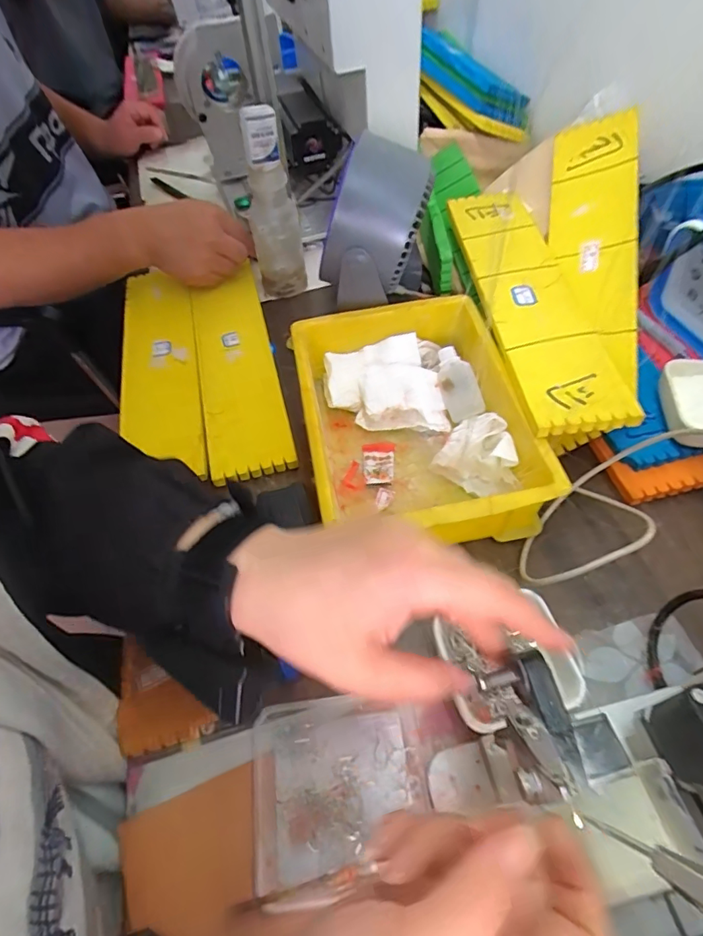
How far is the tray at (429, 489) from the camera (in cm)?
44.7
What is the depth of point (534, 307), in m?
0.471
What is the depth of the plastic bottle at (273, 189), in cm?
56.9
